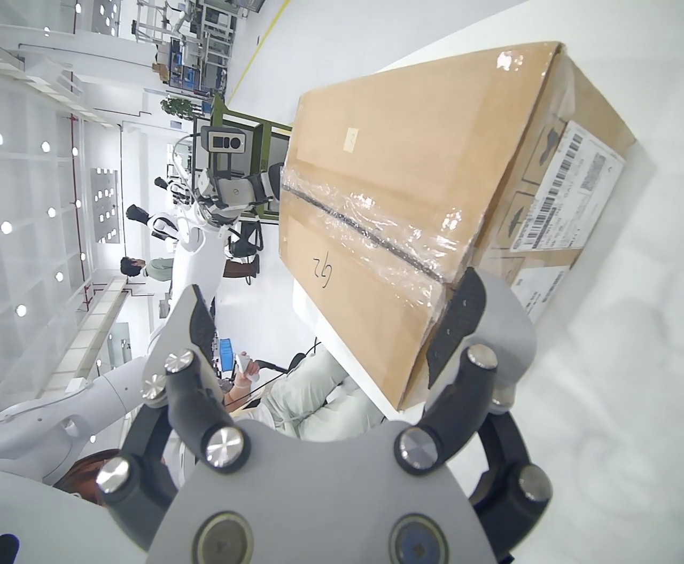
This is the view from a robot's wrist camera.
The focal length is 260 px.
Would you say pixel column 450, row 48 lies more than 20 cm from where the camera is?
Answer:
yes
I need to know which is nearer the camera, pixel column 414, row 307 or pixel column 203, row 42.
Answer:
pixel column 414, row 307
What's the camera depth reading for pixel column 506, row 458?
Answer:
~6.4 cm
I want to know how far pixel column 281, row 80 is from the camera.
Answer:
~249.2 cm
